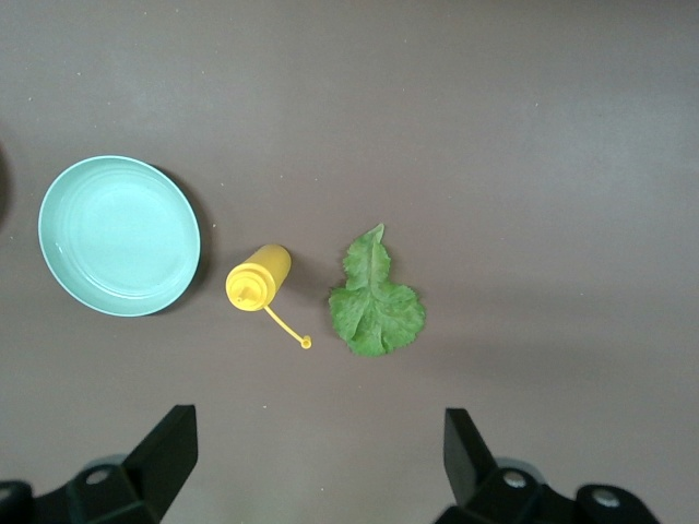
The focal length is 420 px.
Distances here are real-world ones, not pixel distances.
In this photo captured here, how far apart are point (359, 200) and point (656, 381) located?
469 millimetres

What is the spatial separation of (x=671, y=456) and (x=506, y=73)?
1.869ft

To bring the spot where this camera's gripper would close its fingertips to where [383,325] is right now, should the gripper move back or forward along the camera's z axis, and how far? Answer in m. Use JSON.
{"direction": "forward", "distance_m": 0.380}

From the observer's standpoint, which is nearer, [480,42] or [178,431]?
[178,431]

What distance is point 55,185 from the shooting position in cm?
50.0

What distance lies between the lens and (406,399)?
577 mm

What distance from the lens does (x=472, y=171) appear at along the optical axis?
51.5 cm

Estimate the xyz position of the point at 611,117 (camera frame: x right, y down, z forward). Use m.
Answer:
(0.309, -0.175, 0.500)

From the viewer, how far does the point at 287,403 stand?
0.582 metres

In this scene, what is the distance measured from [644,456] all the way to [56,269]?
2.716 feet

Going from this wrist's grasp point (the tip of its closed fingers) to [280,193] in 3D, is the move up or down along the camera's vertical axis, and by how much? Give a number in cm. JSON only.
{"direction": "up", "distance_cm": 14.7}

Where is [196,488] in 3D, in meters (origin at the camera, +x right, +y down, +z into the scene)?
(-0.228, 0.328, 0.612)

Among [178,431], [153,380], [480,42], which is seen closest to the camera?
[178,431]

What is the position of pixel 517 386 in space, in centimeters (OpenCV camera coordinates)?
(22.3, 16.7, 57.1)

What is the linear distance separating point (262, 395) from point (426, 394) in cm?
22.4

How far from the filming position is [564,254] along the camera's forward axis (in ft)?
1.750

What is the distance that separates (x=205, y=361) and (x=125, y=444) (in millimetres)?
180

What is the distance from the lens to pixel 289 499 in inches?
24.15

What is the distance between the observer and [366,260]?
20.81 inches

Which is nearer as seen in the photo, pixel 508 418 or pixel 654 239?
pixel 654 239

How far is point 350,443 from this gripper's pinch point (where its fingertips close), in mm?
471

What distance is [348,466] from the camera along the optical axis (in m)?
0.600

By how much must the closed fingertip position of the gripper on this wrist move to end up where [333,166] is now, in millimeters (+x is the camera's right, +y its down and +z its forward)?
(-12, -179, 353)

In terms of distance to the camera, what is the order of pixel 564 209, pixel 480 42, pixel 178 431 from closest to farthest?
1. pixel 178 431
2. pixel 480 42
3. pixel 564 209

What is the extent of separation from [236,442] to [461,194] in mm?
457

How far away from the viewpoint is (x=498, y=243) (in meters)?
0.532

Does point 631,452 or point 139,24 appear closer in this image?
point 139,24
